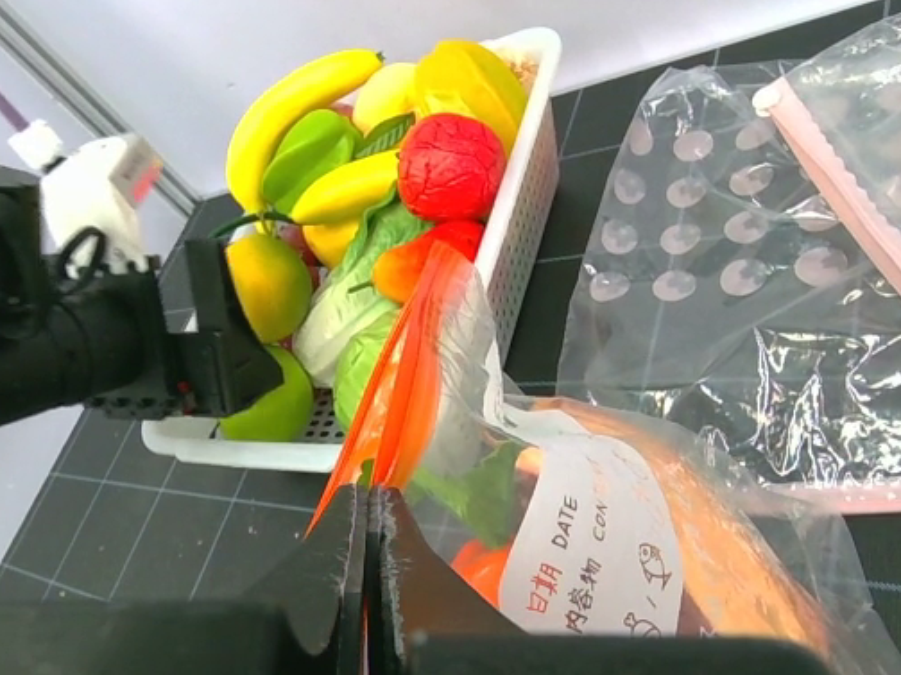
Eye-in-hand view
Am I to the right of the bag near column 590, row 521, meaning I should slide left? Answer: no
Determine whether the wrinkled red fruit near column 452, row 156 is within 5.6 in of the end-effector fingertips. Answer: no
